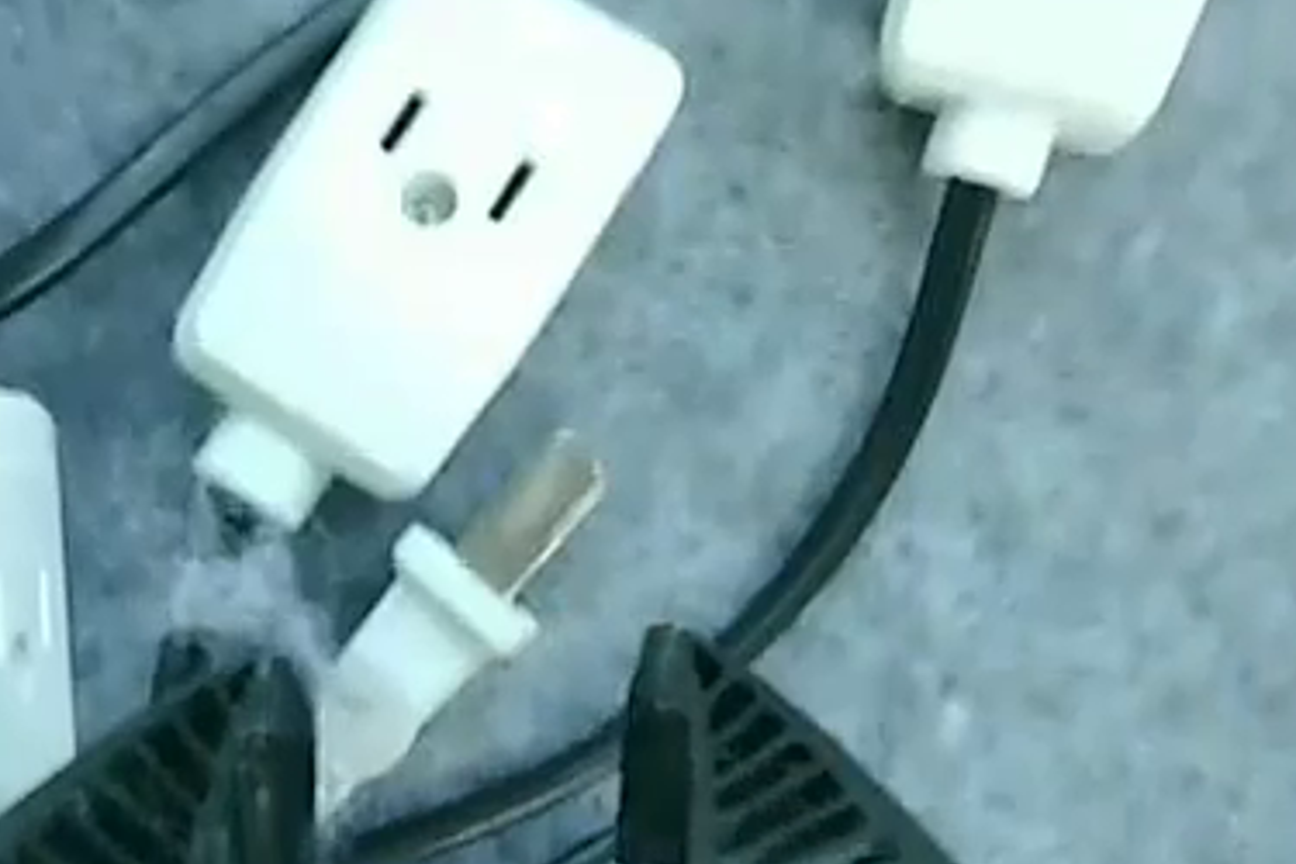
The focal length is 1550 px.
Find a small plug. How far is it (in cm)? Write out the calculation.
Location: (451, 620)
Endpoints: (394, 567), (485, 667)
Size in pixels = √((485 - 394)² + (667 - 567)²) = 135 px
Real size ≈ 1.2 cm
Distance from the camera = focal length × real size / size in pixels = 1550 × 1.2 / 135 = 13.8 cm
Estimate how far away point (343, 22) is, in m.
0.16
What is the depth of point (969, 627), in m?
0.16
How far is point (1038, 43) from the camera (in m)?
0.15
